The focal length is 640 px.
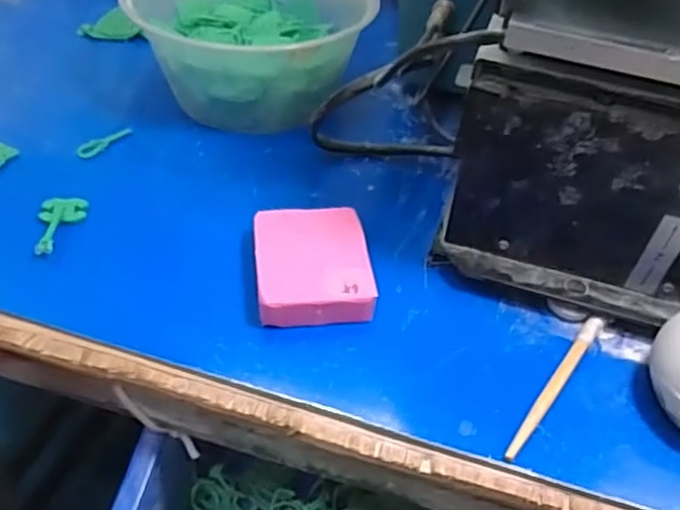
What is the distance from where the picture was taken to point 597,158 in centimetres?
28.3

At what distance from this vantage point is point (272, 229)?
343 mm

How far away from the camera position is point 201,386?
29.8 centimetres

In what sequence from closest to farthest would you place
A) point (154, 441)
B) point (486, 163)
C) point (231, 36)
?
point (486, 163) → point (154, 441) → point (231, 36)

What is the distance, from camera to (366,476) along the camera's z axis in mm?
307

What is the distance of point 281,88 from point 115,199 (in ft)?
0.41

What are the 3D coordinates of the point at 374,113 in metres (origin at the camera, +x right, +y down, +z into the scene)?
(0.025, -0.105, 0.472)

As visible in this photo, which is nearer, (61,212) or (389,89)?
(61,212)

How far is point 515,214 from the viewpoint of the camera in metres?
0.32

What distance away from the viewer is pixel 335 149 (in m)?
0.42

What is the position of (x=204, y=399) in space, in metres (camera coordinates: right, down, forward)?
(-0.062, 0.066, 0.295)

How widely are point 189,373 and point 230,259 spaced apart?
0.08 metres

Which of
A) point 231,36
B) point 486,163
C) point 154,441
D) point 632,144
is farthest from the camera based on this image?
point 231,36

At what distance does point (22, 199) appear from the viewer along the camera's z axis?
0.38 metres

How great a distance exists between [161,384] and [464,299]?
0.527ft

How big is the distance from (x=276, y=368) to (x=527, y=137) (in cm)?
15.8

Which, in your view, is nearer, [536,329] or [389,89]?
[536,329]

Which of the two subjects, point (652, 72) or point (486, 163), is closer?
point (652, 72)

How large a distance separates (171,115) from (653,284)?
327mm

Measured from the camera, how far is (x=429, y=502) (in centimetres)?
30.4

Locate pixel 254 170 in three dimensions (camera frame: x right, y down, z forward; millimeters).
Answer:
(-55, -54, 413)

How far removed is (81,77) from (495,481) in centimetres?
40.5

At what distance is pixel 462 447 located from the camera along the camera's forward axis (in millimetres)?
280
